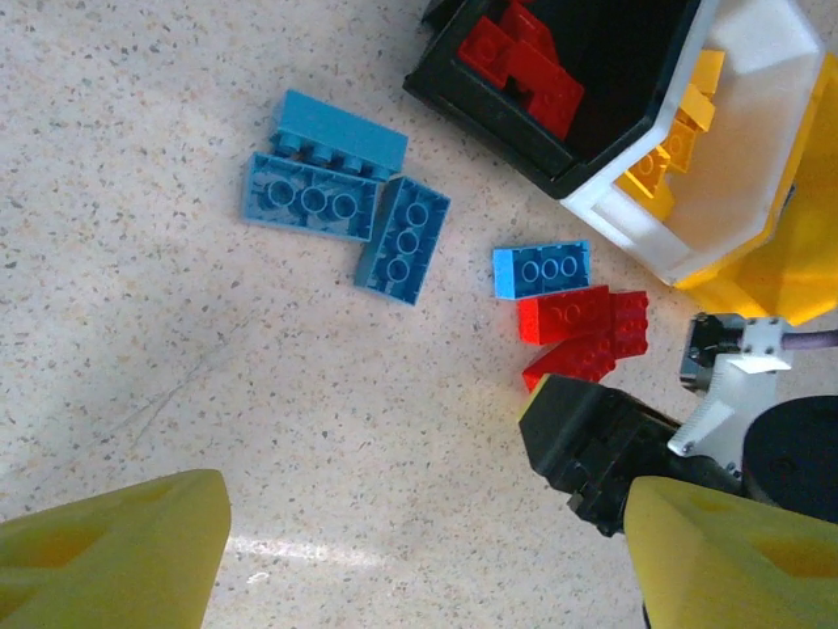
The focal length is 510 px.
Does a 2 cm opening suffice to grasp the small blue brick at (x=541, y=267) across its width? No
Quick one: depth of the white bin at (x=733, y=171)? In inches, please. It's about 14.1 in away.
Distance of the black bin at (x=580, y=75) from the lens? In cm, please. I'd estimate 32.9 cm.
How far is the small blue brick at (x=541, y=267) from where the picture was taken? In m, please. The depth is 0.321 m.
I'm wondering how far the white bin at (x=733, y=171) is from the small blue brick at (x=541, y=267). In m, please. Roughly 0.167 m.
